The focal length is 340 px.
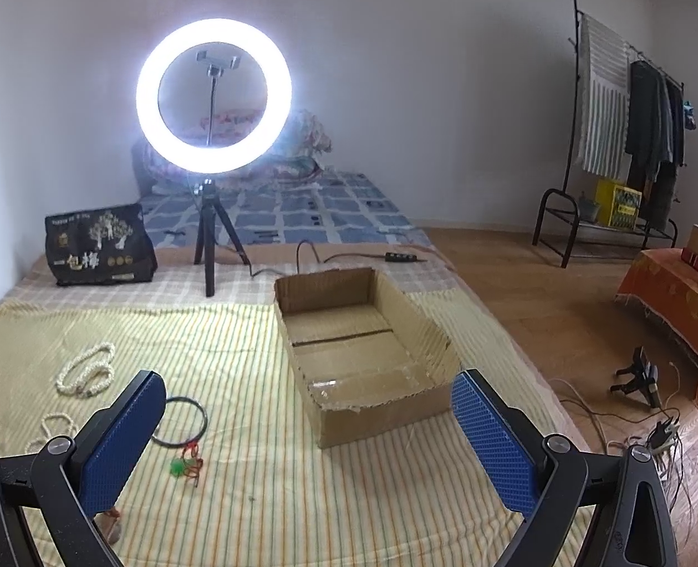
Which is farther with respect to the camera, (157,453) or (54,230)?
(54,230)

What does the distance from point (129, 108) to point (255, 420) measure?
1.263 m

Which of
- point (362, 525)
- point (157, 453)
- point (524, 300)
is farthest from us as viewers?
point (524, 300)

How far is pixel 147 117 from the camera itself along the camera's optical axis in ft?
1.449

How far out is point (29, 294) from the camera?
1.516ft

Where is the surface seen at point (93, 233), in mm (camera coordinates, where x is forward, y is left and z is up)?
(512, 480, 93)

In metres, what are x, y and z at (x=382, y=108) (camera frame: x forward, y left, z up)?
(1.603, -0.195, 0.898)

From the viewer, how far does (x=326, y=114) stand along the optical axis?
157.7 cm

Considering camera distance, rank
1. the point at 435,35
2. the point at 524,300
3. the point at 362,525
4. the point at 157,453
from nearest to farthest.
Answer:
the point at 362,525 → the point at 157,453 → the point at 524,300 → the point at 435,35

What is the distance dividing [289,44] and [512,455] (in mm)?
1796

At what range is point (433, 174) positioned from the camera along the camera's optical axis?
1828mm

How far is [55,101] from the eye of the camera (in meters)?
0.537

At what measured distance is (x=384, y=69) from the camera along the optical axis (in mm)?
1493

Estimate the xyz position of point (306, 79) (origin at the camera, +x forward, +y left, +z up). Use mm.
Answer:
(1468, 187, 1010)

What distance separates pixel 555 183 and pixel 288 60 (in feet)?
5.987

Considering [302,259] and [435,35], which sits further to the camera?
[435,35]

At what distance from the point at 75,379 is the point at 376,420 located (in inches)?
15.00

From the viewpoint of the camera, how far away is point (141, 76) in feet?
1.303

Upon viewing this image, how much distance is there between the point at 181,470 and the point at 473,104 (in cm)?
200.7

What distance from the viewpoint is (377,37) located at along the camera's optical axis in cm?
139.8

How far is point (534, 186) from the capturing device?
1935 mm

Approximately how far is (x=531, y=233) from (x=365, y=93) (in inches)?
56.21

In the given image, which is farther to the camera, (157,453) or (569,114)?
(569,114)
